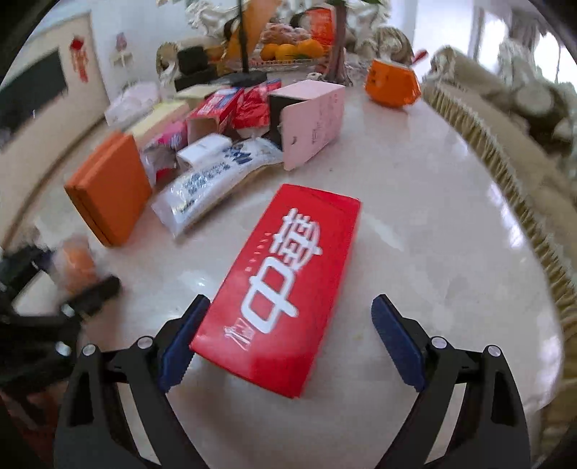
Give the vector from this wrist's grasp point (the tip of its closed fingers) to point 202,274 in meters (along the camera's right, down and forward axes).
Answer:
(-0.058, -0.013, 0.003)

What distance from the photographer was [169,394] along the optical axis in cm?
8.5

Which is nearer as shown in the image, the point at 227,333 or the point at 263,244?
the point at 227,333

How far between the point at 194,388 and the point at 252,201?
13.8 cm

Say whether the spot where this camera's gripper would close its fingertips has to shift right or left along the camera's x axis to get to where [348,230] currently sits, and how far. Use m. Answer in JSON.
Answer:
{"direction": "right", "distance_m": 0.027}

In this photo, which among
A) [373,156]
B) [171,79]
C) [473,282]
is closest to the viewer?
[473,282]

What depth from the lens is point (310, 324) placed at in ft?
0.264

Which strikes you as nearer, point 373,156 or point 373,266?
point 373,266

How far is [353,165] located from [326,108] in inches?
2.40

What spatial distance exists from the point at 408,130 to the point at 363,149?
0.375ft

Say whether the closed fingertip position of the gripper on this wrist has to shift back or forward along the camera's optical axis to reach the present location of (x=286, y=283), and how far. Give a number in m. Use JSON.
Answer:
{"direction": "back", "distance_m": 0.039}

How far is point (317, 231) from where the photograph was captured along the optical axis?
0.346 feet

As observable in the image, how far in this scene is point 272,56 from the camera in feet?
1.592

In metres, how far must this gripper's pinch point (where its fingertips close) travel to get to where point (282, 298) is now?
0.045

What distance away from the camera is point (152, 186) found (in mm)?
181

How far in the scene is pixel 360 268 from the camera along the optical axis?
5.27 inches

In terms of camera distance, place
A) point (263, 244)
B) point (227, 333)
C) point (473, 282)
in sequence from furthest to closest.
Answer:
point (473, 282), point (263, 244), point (227, 333)

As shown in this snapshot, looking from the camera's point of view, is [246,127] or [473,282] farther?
[246,127]

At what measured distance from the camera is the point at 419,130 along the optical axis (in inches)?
10.44

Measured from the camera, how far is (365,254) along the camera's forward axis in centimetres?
14.0

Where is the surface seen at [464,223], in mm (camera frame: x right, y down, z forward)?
(156, -12, 156)

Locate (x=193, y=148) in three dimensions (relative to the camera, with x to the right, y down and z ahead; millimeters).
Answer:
(-89, -80, 176)

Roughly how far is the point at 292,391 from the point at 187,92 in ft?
1.234

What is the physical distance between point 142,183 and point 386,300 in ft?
0.668

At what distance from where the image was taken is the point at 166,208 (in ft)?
0.493

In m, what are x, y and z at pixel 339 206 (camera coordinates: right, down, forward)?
(0.025, -0.016, 0.115)

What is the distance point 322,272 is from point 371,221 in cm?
8.3
